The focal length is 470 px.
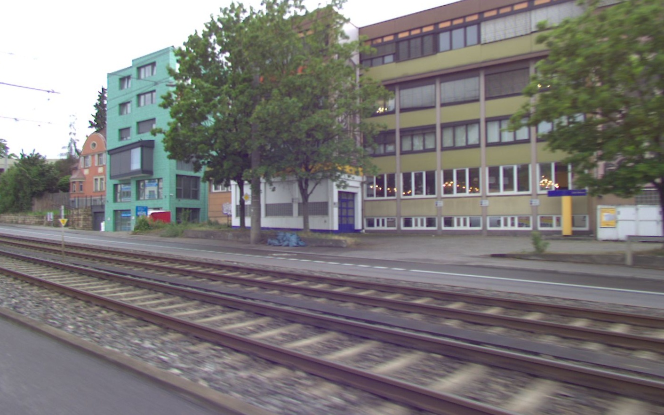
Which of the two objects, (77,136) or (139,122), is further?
(77,136)

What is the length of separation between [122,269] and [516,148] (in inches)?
1045

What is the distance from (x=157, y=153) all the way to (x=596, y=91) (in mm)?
41205

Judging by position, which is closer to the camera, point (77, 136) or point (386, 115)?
point (386, 115)

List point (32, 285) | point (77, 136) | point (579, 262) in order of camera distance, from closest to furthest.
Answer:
point (32, 285) → point (579, 262) → point (77, 136)

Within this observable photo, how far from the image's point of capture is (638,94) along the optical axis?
16.4 m

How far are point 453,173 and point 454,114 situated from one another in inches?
161

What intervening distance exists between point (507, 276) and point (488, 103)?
21750 mm

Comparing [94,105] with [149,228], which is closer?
[149,228]

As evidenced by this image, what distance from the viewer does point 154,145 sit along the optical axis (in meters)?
47.1

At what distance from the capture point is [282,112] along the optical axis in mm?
24735

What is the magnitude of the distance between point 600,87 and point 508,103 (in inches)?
724

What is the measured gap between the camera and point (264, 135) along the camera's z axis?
26.4 m

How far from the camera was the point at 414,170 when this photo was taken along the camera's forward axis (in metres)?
35.3

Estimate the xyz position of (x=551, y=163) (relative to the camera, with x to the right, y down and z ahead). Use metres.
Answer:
(13.94, -2.72, 30.80)

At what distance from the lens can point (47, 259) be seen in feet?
52.6

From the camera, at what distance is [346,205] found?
38.1m

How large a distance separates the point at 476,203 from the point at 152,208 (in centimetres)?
3178

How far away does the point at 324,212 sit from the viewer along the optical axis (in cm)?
3411

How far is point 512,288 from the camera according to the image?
34.9 feet

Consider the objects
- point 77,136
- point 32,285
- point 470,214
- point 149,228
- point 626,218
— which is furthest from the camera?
point 77,136

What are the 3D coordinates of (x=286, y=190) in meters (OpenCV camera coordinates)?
(-3.52, -1.30, 35.89)

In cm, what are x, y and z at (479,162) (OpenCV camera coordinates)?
(1009, -305, 3287)
